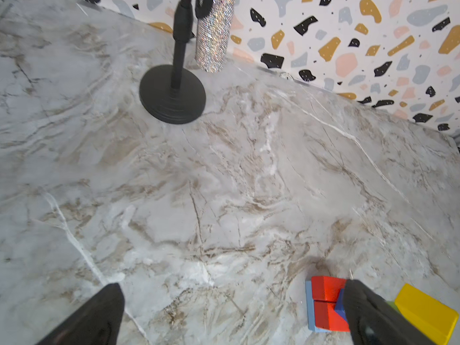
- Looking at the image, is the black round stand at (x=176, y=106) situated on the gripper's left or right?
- Confirmed: left.
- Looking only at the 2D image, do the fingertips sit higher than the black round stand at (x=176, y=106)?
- No.
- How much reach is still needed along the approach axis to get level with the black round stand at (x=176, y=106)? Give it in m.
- Approximately 0.320 m.
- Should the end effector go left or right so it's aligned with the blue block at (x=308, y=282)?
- Hmm, right.
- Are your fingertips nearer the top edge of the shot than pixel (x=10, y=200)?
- No.
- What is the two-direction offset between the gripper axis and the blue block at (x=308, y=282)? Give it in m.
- Move the gripper 0.115 m right and 0.211 m down.
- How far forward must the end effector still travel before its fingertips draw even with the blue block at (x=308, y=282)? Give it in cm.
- Around 17.1 cm forward.
